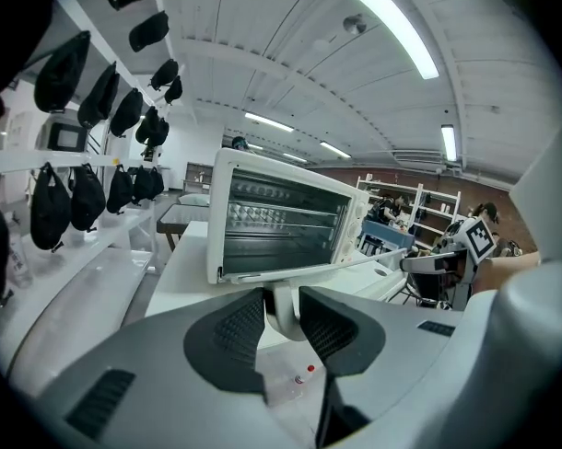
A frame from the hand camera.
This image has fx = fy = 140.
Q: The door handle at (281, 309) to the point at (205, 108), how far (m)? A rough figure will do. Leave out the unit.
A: 4.5
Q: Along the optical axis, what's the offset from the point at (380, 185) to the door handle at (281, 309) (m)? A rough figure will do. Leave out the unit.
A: -3.4
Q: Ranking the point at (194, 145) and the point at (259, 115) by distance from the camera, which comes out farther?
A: point at (194, 145)
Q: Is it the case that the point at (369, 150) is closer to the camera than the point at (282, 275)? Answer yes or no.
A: no
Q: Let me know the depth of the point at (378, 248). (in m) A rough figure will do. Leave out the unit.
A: 2.5
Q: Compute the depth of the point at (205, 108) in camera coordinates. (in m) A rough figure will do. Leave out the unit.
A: 2.7
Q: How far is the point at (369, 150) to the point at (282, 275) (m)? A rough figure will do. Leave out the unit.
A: 5.0
